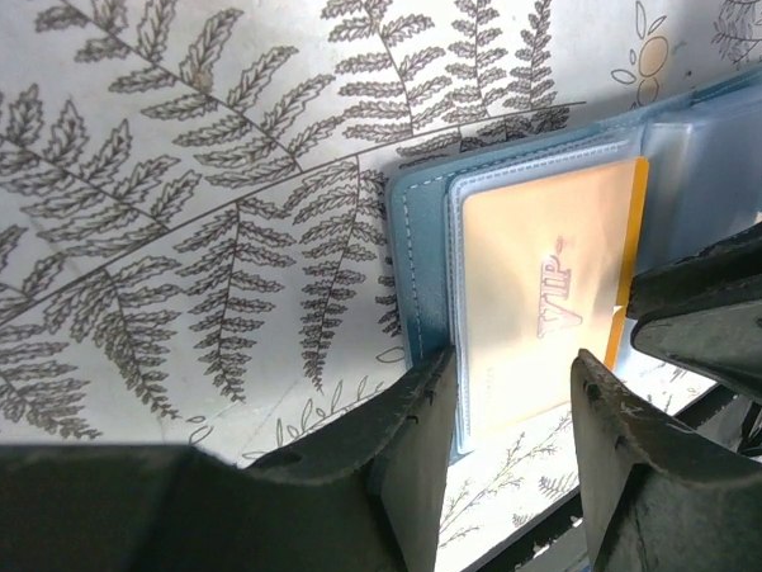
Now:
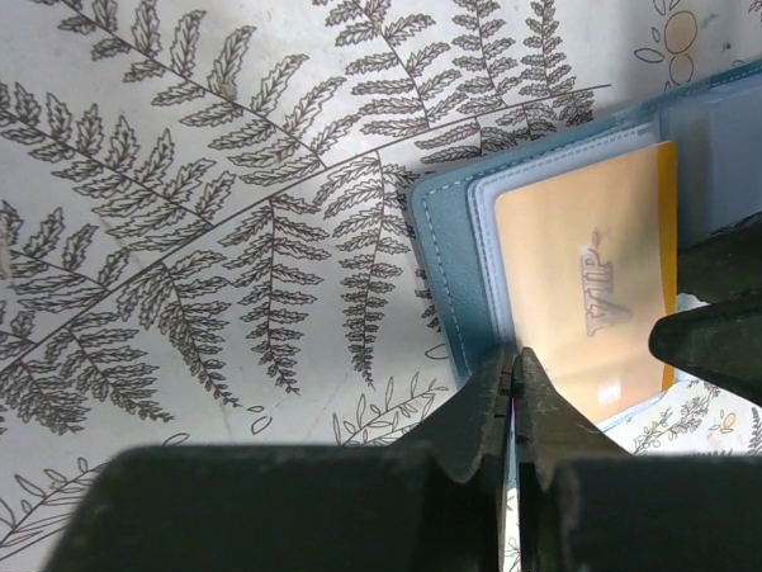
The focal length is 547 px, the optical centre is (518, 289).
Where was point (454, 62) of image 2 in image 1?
[447, 69]
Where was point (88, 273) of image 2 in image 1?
[9, 281]
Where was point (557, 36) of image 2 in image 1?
[547, 50]
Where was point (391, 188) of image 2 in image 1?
[366, 194]
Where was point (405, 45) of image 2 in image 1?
[400, 46]
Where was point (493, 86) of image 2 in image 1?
[480, 96]
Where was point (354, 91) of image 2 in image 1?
[342, 92]
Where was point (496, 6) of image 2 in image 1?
[495, 15]
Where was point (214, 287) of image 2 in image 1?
[164, 295]
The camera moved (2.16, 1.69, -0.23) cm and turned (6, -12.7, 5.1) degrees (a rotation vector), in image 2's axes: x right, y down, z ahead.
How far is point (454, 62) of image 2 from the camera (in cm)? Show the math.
In image 1: (447, 69)
Lens distortion: small
Corrected for the turn = (447, 69) rotated by (-6, 12.7, -5.1) degrees = (553, 136)
Disparity in x = 553 - 454 = 99 px
Pixels from centre = 553 - 518 = 35 px
Depth = (focal length × move right - pixels from centre × move ahead) / disparity = (547 × 2.16 - 35 × (-0.23)) / 99 = (1181.52 - (-8.05)) / 99 = 1189.57 / 99 = 12.0 cm
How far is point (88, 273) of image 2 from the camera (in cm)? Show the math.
In image 1: (9, 281)
Lens distortion: small
Corrected for the turn = (9, 281) rotated by (-6, 12.7, -5.1) degrees = (200, 369)
Disparity in x = 200 - 88 = 112 px
Pixels from centre = 200 - 518 = -318 px
Depth = (focal length × move right - pixels from centre × move ahead) / disparity = (547 × 2.16 - (-318) × (-0.23)) / 112 = (1181.52 - 73.14) / 112 = 1108.38 / 112 = 9.9 cm
